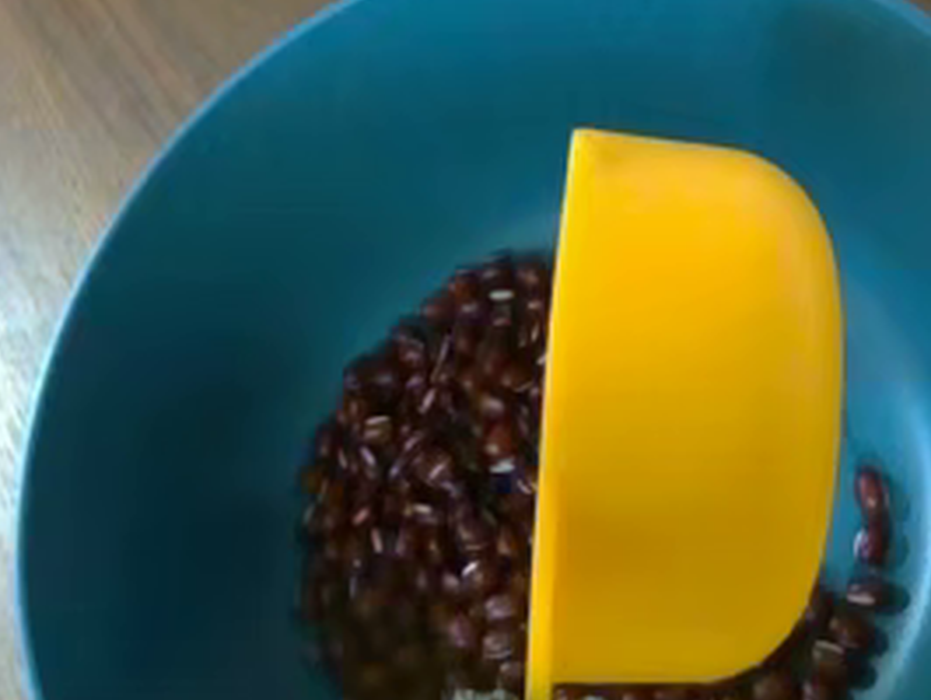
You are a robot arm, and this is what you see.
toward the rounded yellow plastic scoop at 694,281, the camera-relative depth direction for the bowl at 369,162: closer
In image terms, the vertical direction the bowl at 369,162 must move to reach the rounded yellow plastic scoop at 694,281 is down.
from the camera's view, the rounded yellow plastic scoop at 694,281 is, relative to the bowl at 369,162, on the right.
